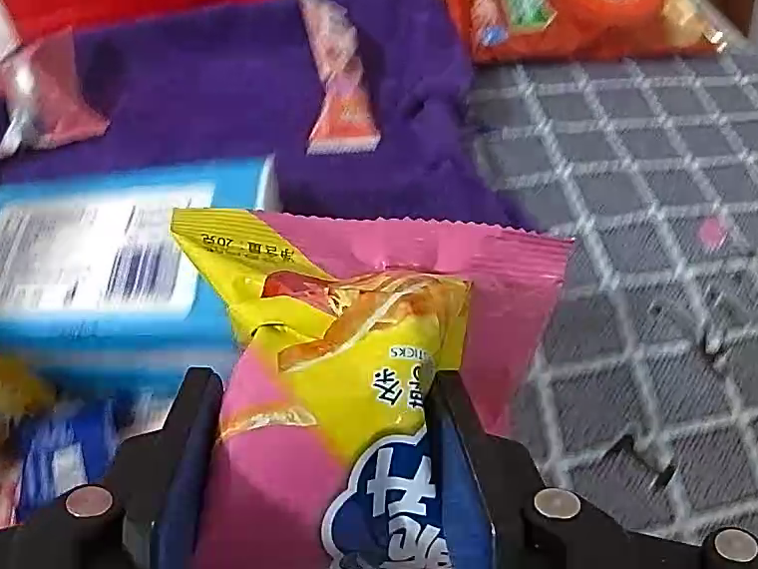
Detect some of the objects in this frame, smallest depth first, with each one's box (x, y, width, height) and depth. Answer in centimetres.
yellow snack bag: [172, 209, 298, 260], 10.1 cm
blue snack packet: [15, 398, 103, 124], 21.8 cm

